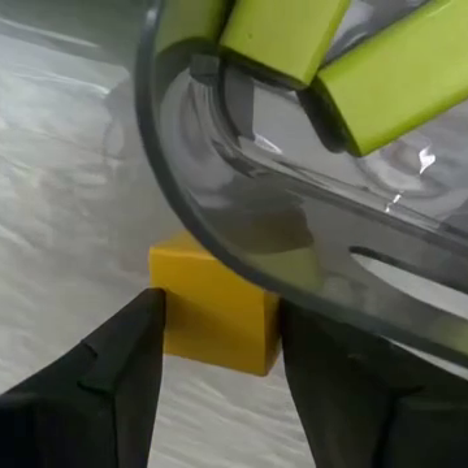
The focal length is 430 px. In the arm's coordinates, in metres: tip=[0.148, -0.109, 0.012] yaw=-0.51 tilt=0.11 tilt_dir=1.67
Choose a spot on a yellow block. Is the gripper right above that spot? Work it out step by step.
Yellow block: pixel (222, 329)
Spot straight below the gripper: (222, 305)
Error right in the picture ≈ 0.000 m
Error up in the picture ≈ -0.002 m
Picture right, in the arm's axes = (cos(yaw), sin(yaw)) = (cos(-0.51), sin(-0.51)) = (0.873, -0.488)
Picture up, in the arm's axes = (-sin(yaw), cos(yaw)) = (0.488, 0.873)
Move = error right * picture right + error up * picture up = 0.000 * (0.873, -0.488) + (-0.002) * (0.488, 0.873) = (-0.001, -0.002) m
New position = tip + move = (0.148, -0.109) + (-0.001, -0.002) = (0.147, -0.111) m
Length of the move = sqrt((-0.001)^2 + (-0.002)^2) = 0.002 m
Lined up (within 0.02 m)? 0.002 < 0.02, so yes
